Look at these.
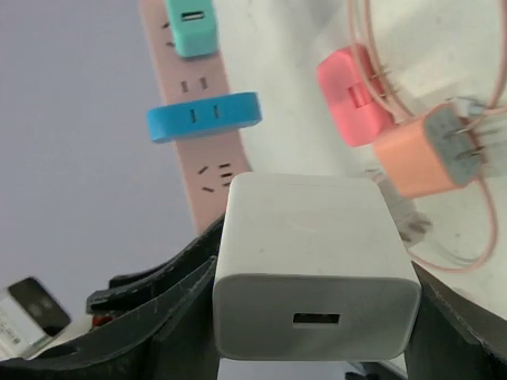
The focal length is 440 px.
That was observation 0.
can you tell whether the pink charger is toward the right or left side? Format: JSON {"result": "right"}
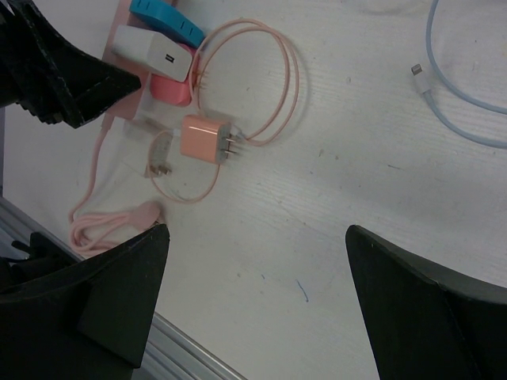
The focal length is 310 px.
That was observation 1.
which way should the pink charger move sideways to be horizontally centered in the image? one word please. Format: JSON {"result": "right"}
